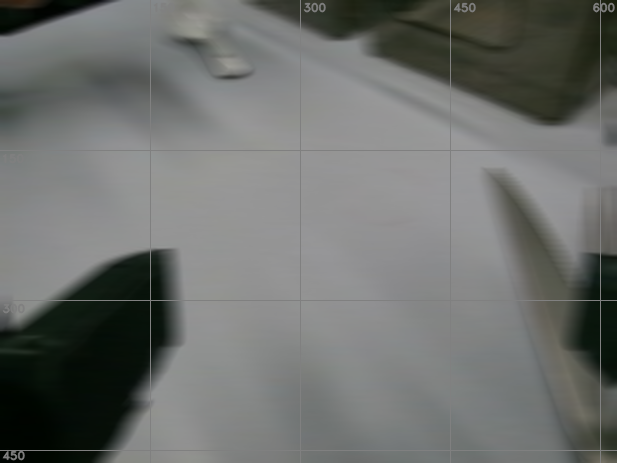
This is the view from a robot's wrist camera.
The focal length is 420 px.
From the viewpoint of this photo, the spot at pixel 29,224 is 250 mm away.
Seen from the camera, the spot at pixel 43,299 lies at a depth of 209 mm.
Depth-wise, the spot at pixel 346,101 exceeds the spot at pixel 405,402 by 124 mm.
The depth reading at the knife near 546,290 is 155 mm.
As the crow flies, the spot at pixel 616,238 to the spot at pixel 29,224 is 300 mm.
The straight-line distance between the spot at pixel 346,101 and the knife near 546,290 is 167 mm.
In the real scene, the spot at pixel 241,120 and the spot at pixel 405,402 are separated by 202 mm, point to point.
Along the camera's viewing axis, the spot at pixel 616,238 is 164 mm out.
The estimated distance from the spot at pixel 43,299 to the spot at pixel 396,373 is 172 mm.
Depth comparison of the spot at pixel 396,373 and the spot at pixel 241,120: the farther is the spot at pixel 241,120.
